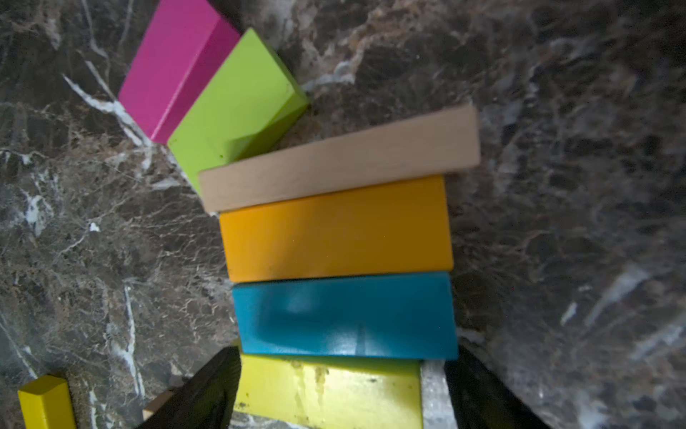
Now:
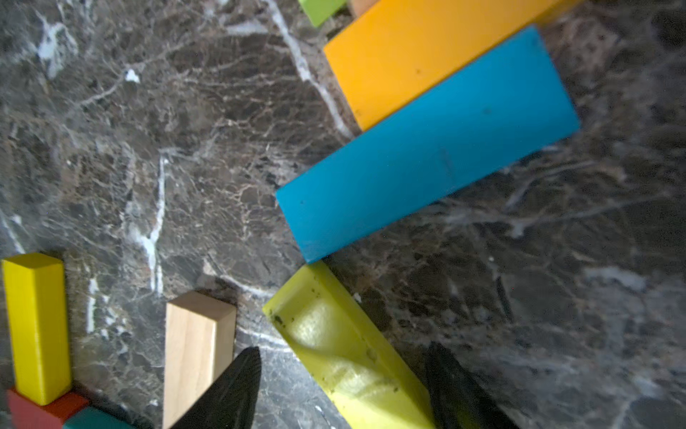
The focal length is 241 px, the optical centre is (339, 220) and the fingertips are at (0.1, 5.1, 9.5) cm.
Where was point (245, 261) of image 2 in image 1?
[200, 360]
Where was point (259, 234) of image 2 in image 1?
[205, 337]
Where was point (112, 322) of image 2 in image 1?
[111, 426]
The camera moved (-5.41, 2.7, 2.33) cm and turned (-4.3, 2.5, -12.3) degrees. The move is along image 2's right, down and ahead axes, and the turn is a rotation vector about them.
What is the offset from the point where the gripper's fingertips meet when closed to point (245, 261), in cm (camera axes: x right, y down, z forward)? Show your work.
Same point in image 1: (200, 360)
Lens distortion: small
With the camera's turn undone = (200, 360) rotated by (4.3, -2.5, 12.3) degrees = (166, 307)
Shift in x = 166 - 245 = -79 px
Pixels from centre = 166 - 339 = -173 px
Depth = (focal length * move right - pixels from centre * move ahead) / shift = (241 * (-5.41) - (-173) * 2.33) / (-79) = (-1303.81 - (-403.09)) / (-79) = -900.72 / (-79) = 11.4 cm
Right of the camera = (x - centre x) * depth / focal length = (245 - 339) * 11.4 / 241 = -4.4 cm
Down from the camera = (y - centre y) * depth / focal length = (261 - 220) * 11.4 / 241 = 1.9 cm
From the fingertips = (right, down, depth) - fingertips = (-4.4, 1.9, 11.4) - (0.1, 5.1, 9.5) = (-4.5, -3.2, 1.9) cm
Between the fingers? no
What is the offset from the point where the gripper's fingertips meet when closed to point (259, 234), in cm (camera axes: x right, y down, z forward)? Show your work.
Same point in image 1: (205, 337)
Lens distortion: small
With the camera's turn undone = (205, 337) rotated by (4.3, -2.5, 12.3) degrees = (175, 287)
Shift in x = 175 - 259 = -84 px
Pixels from centre = 175 - 339 = -164 px
Depth = (focal length * move right - pixels from centre * move ahead) / shift = (241 * (-5.41) - (-164) * 2.33) / (-84) = (-1303.81 - (-382.12)) / (-84) = -921.69 / (-84) = 11.0 cm
Right of the camera = (x - centre x) * depth / focal length = (259 - 339) * 11.0 / 241 = -3.7 cm
Down from the camera = (y - centre y) * depth / focal length = (234 - 220) * 11.0 / 241 = 0.6 cm
From the fingertips = (right, down, depth) - fingertips = (-3.7, 0.6, 11.0) - (0.1, 5.1, 9.5) = (-3.8, -4.5, 1.5) cm
Between the fingers? no
